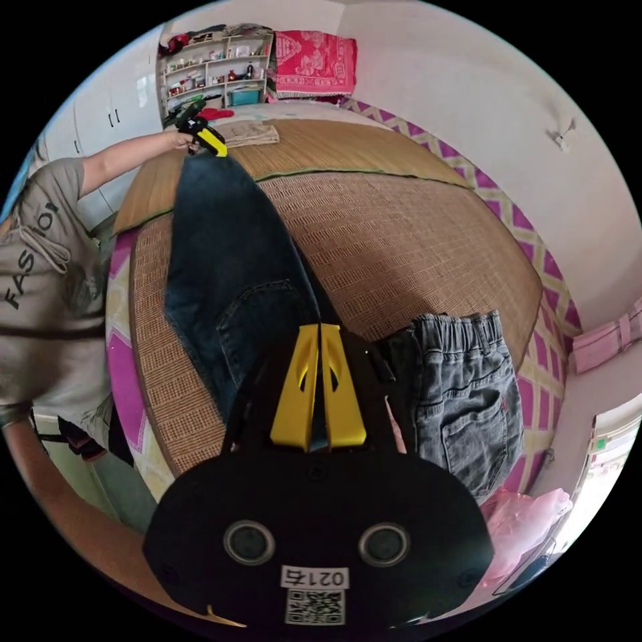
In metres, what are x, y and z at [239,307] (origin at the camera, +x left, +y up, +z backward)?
(0.169, 0.042, -0.353)

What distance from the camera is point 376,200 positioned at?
1.919 ft

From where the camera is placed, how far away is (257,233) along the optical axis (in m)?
0.425

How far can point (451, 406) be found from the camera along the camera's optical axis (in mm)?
246

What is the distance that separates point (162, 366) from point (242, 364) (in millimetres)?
198

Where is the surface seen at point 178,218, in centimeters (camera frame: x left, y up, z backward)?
(42.5, 31.9, -39.7)

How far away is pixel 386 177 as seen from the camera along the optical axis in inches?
26.60

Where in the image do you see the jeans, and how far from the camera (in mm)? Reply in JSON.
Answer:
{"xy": [227, 255], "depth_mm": 390}

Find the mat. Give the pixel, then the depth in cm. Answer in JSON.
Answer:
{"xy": [401, 247], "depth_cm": 52.4}

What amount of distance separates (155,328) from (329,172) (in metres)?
0.778

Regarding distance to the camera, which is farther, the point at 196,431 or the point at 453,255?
the point at 453,255

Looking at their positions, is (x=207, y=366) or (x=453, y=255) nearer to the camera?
(x=207, y=366)

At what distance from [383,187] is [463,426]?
2.748 feet

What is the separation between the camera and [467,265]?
0.582 metres

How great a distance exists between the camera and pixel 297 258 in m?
0.417

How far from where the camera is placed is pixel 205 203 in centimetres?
42.7

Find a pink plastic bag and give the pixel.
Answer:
(529, 521)

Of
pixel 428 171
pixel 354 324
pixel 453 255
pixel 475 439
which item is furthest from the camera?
pixel 428 171

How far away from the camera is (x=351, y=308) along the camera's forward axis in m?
0.418

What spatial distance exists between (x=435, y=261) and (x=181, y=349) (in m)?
0.741
